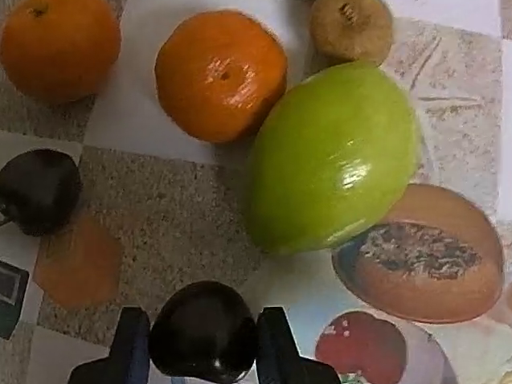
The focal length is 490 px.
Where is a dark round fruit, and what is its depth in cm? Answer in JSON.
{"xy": [206, 331], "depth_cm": 11.4}
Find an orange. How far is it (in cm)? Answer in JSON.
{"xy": [219, 70], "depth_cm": 12.5}
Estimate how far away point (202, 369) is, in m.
0.114
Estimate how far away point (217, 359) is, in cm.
11.3
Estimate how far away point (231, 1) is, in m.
0.160
